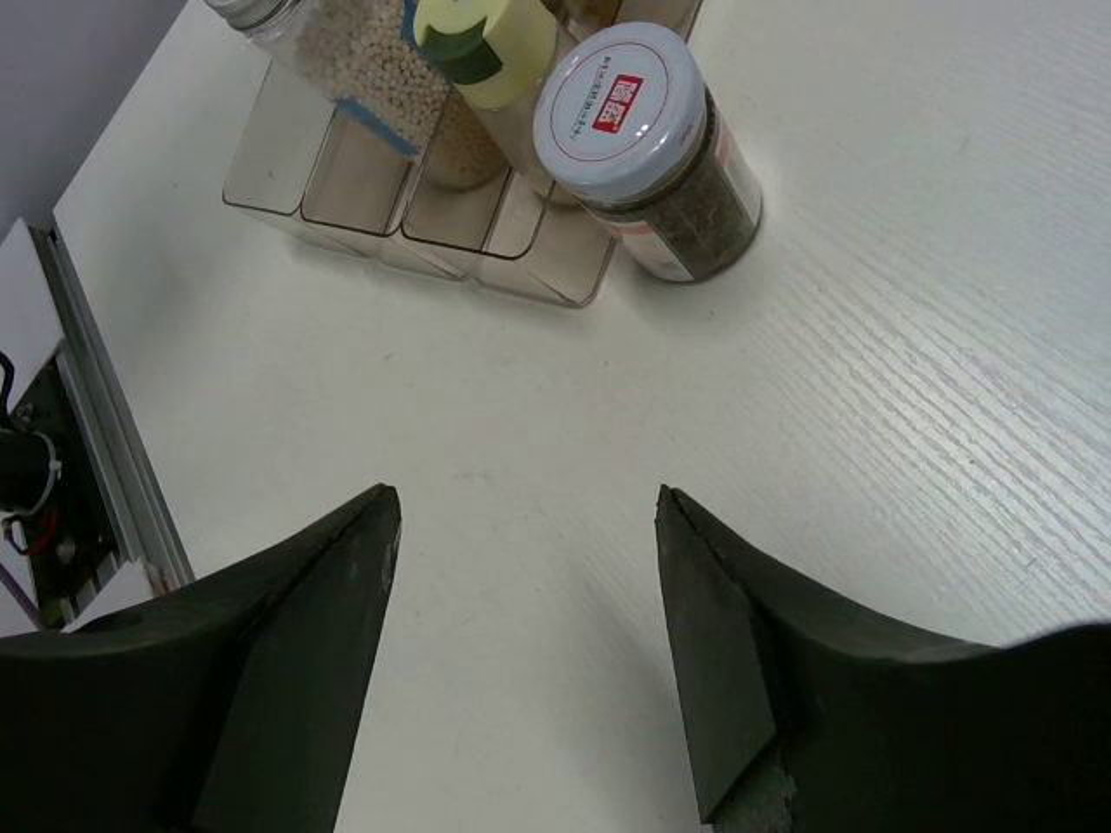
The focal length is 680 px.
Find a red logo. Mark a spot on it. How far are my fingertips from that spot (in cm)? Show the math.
Where the fingertips would meet: pixel (527, 502), depth ≈ 14.9 cm
Red logo: pixel (627, 85), depth ≈ 22.8 cm
Forward = object depth - fingertip depth = 22.8 - 14.9 = 7.9 cm
Right of the fingertips ≈ 3.0 cm
Down from the fingertips ≈ -13.2 cm
Total distance = √(forward² + right² + down²) = √(7.9² + 3.0² + (-13.2)²) = 15.7 cm
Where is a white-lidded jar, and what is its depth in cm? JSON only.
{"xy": [631, 134], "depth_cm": 22.4}
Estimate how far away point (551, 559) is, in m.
0.316
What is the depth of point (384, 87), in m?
0.305
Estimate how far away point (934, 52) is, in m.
0.273
